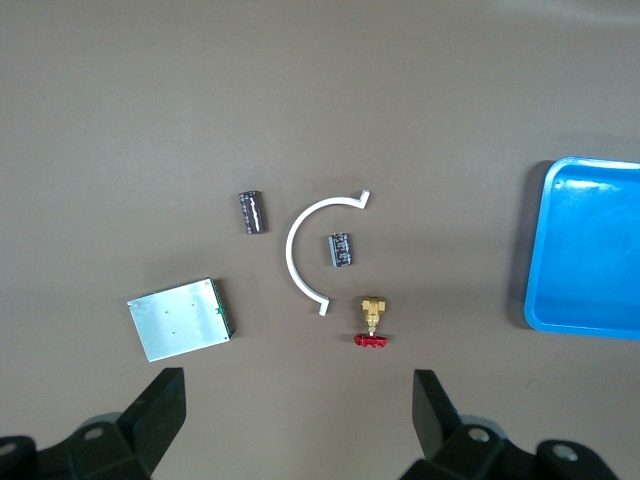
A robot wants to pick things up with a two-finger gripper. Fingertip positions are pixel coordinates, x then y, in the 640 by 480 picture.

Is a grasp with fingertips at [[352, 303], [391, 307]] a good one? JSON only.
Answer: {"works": true}

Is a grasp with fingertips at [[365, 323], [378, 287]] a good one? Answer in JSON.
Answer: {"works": false, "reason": "finger_hits_object"}

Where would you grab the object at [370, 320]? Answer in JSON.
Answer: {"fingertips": [[356, 318], [383, 319]]}

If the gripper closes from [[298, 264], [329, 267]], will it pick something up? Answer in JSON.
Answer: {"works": false, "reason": "misses"}

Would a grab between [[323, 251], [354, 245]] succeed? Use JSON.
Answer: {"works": true}

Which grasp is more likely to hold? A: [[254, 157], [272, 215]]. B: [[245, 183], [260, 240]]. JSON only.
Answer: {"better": "B", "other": "misses"}

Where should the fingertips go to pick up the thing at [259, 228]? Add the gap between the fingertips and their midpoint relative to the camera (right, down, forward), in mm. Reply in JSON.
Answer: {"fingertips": [[238, 215], [268, 209]], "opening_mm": 46, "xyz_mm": [-105, -48, 586]}

